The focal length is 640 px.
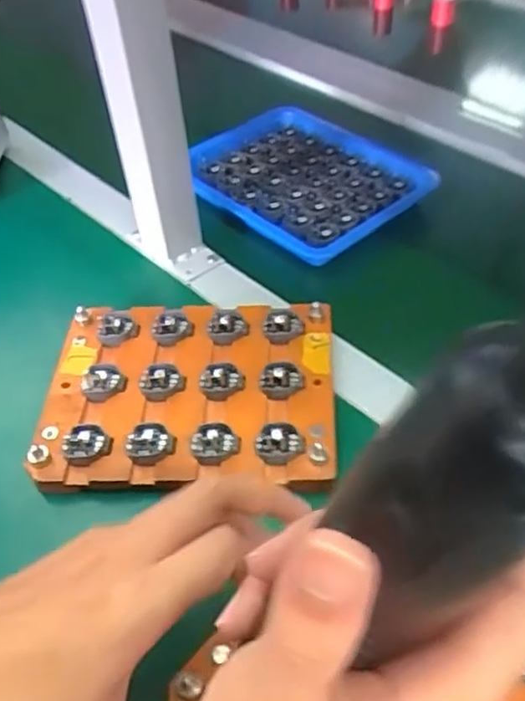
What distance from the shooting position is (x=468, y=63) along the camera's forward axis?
102.9 cm

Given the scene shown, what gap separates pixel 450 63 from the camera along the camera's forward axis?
43.08 inches

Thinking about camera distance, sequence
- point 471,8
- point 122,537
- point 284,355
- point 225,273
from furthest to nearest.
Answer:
point 471,8, point 225,273, point 284,355, point 122,537

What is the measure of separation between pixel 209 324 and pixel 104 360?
0.256 ft

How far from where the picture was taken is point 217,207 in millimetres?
601

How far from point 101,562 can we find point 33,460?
147 mm

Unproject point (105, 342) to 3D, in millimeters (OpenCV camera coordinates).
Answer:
(-112, -5, 461)

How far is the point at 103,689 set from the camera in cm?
23.7

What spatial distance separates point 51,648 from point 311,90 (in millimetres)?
741

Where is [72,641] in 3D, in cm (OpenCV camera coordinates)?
(-7.1, 10.9, 23.9)

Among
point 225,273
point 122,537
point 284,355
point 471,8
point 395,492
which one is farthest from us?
point 471,8

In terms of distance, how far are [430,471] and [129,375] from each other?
33.9 centimetres

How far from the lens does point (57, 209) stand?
606 mm

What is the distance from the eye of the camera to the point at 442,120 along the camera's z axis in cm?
82.3

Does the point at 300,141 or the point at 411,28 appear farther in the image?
the point at 411,28

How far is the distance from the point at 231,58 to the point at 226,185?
37.1 centimetres

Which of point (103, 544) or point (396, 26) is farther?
point (396, 26)

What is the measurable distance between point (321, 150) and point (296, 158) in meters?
0.029

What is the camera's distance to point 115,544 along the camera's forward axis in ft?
0.888

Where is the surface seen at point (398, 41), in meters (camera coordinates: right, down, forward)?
(0.264, -0.598, 1.244)

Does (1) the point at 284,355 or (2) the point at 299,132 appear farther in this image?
(2) the point at 299,132

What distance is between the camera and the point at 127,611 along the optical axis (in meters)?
0.243

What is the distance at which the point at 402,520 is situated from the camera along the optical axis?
0.406 ft
